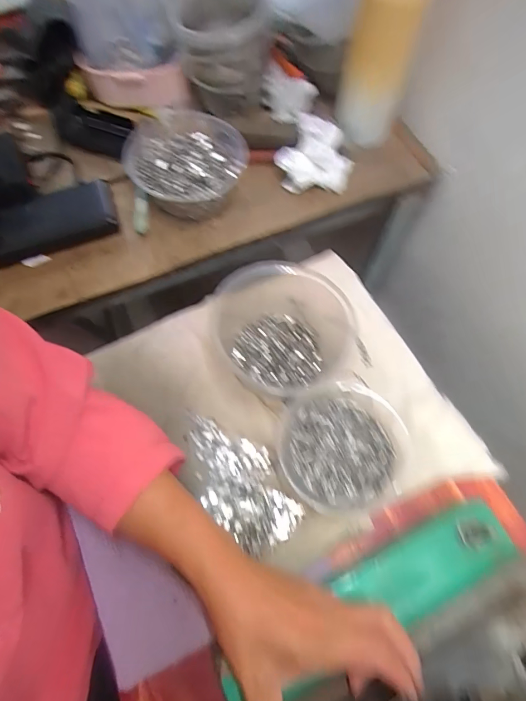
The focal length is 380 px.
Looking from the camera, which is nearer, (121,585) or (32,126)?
(121,585)

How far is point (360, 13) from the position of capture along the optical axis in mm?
432

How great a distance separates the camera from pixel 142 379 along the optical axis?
425 mm

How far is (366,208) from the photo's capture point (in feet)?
1.70

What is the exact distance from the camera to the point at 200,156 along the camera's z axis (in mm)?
461

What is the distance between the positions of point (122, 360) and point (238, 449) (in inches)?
6.64

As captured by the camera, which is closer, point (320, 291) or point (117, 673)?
point (117, 673)

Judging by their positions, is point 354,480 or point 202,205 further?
point 202,205

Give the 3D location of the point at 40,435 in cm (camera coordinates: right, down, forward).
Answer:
(-15.8, 6.0, 27.1)

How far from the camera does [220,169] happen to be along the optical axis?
46.0 centimetres

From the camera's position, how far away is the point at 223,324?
453mm

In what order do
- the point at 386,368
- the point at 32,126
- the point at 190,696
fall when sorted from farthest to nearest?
the point at 32,126 > the point at 386,368 > the point at 190,696

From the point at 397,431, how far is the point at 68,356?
321 mm

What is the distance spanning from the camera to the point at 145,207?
0.49 metres

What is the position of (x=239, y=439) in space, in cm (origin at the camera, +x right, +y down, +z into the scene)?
(-2.5, 9.3, 39.8)

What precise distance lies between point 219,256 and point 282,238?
0.10 metres

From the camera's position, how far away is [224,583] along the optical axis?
25.7 centimetres

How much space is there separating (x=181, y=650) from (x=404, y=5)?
0.68 meters

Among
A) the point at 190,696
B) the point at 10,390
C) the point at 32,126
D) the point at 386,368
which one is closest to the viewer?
the point at 10,390

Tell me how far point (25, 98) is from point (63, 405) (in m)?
0.54

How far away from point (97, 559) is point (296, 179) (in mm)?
475

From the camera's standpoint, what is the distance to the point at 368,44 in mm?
481

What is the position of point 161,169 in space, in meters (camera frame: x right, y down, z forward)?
(-0.119, -0.212, 0.447)
